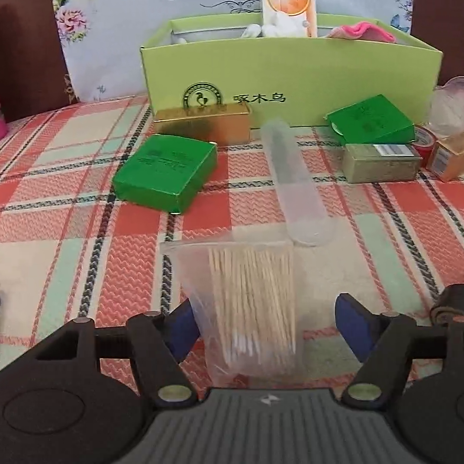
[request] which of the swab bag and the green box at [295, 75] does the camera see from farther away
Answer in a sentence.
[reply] Comparing the green box at [295, 75] and the swab bag, the more distant object is the green box.
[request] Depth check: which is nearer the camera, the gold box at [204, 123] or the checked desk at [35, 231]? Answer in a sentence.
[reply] Between the gold box at [204, 123] and the checked desk, the lens is nearest to the checked desk.
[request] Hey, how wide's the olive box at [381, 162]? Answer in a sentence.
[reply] To grasp the olive box at [381, 162], the gripper must open about 0.03 m.
